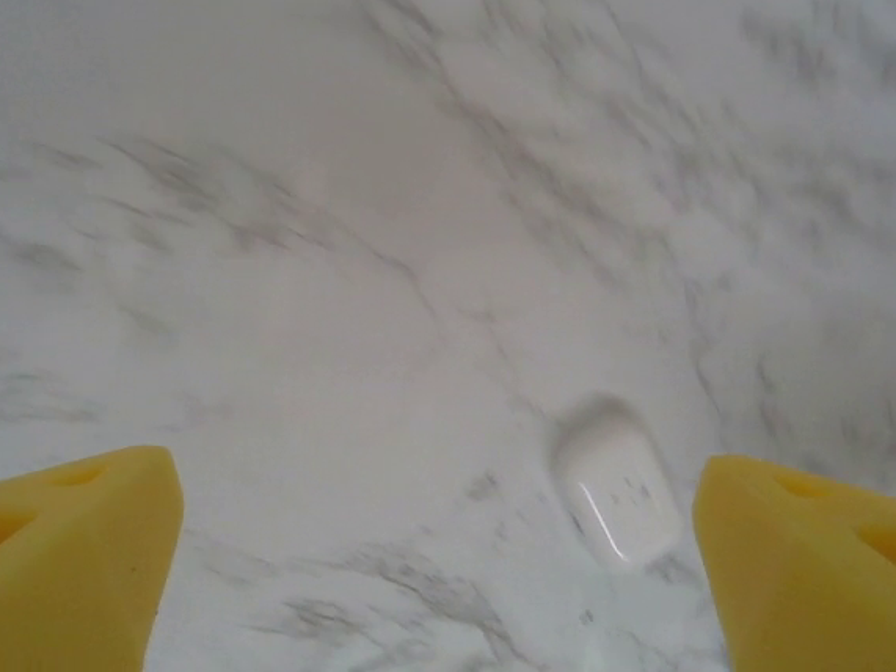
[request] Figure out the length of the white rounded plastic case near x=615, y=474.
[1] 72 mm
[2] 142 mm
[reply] [1]
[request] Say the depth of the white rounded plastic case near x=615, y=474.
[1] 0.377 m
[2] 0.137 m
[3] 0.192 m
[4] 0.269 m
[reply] [4]
